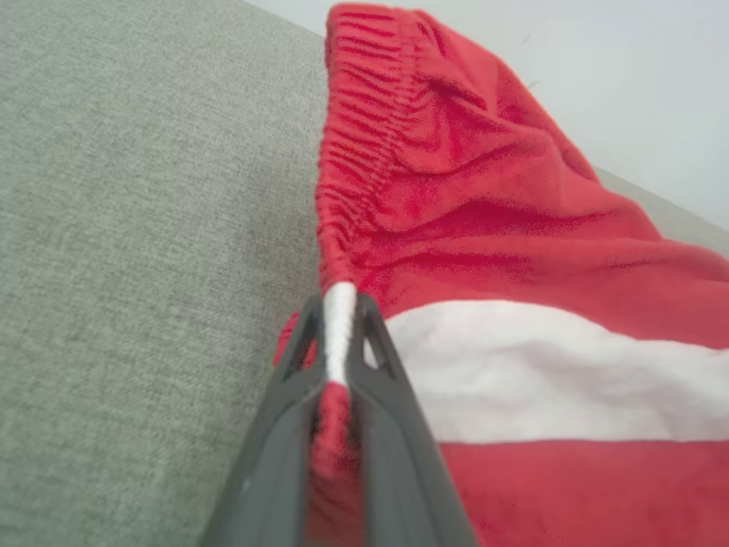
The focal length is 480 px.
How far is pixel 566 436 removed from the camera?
0.118 meters

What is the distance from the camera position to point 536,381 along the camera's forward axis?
11.6 cm

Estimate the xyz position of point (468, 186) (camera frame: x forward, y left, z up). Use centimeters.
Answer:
(12.1, -2.6, 2.2)

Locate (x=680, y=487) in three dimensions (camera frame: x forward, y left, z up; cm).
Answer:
(12.6, -8.4, -5.7)

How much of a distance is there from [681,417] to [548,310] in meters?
0.051

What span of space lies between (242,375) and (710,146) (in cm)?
64.7

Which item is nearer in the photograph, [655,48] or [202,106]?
[202,106]

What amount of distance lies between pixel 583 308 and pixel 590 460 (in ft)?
0.136

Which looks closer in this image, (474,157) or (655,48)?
(474,157)

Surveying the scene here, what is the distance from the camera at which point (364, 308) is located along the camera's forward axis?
0.096 m

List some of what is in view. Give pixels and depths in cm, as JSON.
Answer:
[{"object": "elastic waistband", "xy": [340, 315], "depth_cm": 8.9}]

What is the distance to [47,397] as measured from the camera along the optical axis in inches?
3.63

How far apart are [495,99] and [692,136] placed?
1.834 feet

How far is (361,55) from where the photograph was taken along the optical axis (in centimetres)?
11.1

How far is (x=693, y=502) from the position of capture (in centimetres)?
12.6

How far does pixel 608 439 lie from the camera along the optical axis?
0.123 meters

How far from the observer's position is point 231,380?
11.3cm
